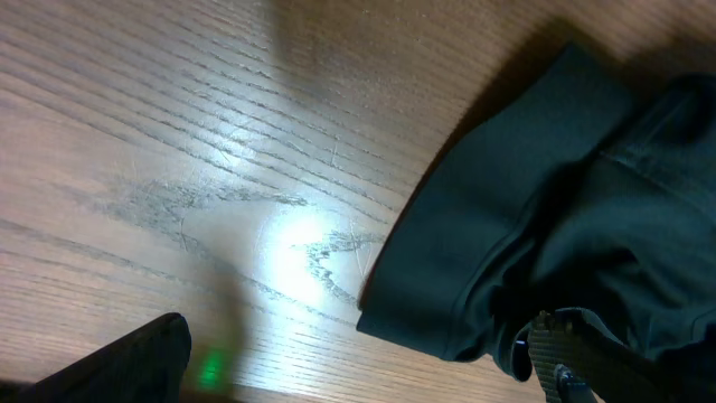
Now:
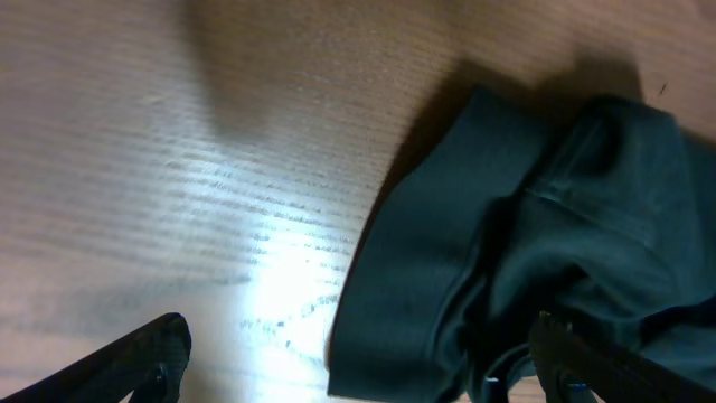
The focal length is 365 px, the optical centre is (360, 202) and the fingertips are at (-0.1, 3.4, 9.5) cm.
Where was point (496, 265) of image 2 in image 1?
[550, 229]
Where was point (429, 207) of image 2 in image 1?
[493, 161]
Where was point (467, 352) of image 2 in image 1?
[494, 316]
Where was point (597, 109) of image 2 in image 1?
[691, 82]
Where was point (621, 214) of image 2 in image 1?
[698, 185]
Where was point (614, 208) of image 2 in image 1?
[692, 179]
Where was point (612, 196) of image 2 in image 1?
[693, 167]
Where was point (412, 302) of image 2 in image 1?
[455, 255]
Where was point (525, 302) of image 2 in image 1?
[566, 273]
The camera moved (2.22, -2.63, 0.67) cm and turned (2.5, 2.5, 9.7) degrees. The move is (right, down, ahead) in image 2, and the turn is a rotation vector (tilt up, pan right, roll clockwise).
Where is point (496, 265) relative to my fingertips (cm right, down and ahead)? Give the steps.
Same point in image 1: (550, 229)
Lens distortion: small
Without the rotation = (550, 229) rotated by (-2.5, -2.5, -9.7) degrees = (534, 214)
Parallax in y = 214 - 265 = -51 px
Pixels from centre = 214 - 202 = 12 px
Depth = (focal length * move down - pixels from centre * move ahead) / parallax = (365 * (-2.63) - 12 * 0.67) / (-51) = (-959.95 - 8.04) / (-51) = -967.99 / (-51) = 19.0 cm
Right of the camera = (x - centre x) * depth / focal length = (496 - 360) * 19.0 / 365 = 7.1 cm
Down from the camera = (y - centre y) * depth / focal length = (265 - 202) * 19.0 / 365 = 3.3 cm
From the fingertips = (right, down, depth) - fingertips = (7.1, 3.3, 19.0) - (-0.1, 3.4, 9.5) = (7.2, -0.1, 9.5) cm
Between the fingers? no
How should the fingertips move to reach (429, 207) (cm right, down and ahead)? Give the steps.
Same point in image 1: (493, 161)
Lens distortion: small
Without the rotation = (493, 161) rotated by (-2.5, -2.5, -9.7) degrees = (467, 157)
Parallax in y = 157 - 207 = -50 px
Pixels from centre = 157 - 202 = -45 px
Depth = (focal length * move down - pixels from centre * move ahead) / parallax = (365 * (-2.63) - (-45) * 0.67) / (-50) = (-959.95 - (-30.15)) / (-50) = -929.8 / (-50) = 18.6 cm
Right of the camera = (x - centre x) * depth / focal length = (429 - 360) * 18.6 / 365 = 3.5 cm
Down from the camera = (y - centre y) * depth / focal length = (207 - 202) * 18.6 / 365 = 0.3 cm
From the fingertips = (right, down, depth) - fingertips = (3.5, 0.3, 18.6) - (-0.1, 3.4, 9.5) = (3.6, -3.1, 9.1) cm
Between the fingers? no
